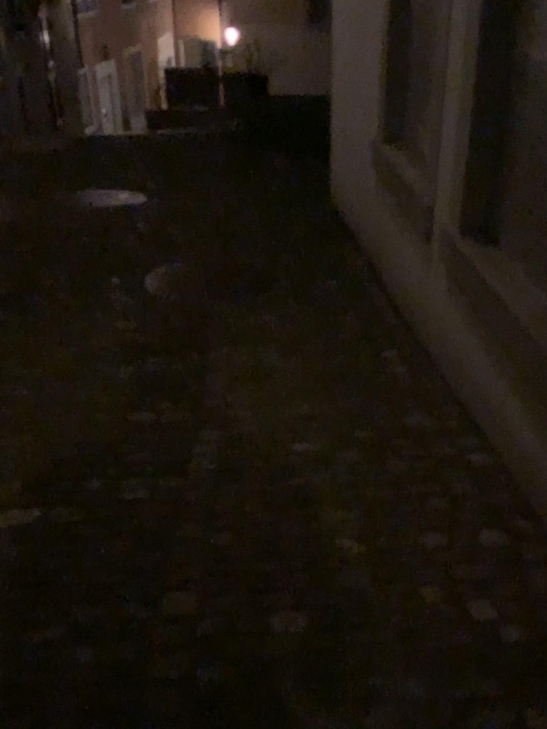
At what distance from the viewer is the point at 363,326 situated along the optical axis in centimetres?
373

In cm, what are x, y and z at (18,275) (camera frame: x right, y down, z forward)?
(-140, -49, 455)

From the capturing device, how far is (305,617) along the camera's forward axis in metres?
1.93

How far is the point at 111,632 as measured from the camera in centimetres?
191

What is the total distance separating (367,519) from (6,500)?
1.07 meters

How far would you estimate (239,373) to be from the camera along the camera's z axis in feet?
10.8

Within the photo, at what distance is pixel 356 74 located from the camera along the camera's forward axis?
4.35m

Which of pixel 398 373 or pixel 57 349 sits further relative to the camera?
pixel 57 349

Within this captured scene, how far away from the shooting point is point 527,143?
249cm

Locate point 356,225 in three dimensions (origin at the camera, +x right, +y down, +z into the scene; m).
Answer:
(0.49, -0.82, 4.81)

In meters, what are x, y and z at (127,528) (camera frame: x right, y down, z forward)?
(-0.41, 0.46, 2.31)

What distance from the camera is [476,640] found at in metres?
1.83

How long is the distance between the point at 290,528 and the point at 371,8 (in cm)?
298

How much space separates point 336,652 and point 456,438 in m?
1.09

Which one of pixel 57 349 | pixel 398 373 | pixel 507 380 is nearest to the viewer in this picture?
pixel 507 380

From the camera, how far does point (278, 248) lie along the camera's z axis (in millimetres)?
4971

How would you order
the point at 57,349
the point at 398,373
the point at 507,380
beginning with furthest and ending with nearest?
the point at 57,349
the point at 398,373
the point at 507,380

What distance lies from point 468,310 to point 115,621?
1614mm

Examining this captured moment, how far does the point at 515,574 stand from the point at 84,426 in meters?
1.56

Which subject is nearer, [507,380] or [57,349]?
[507,380]

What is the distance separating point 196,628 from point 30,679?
378 mm

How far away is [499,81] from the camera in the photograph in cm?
268
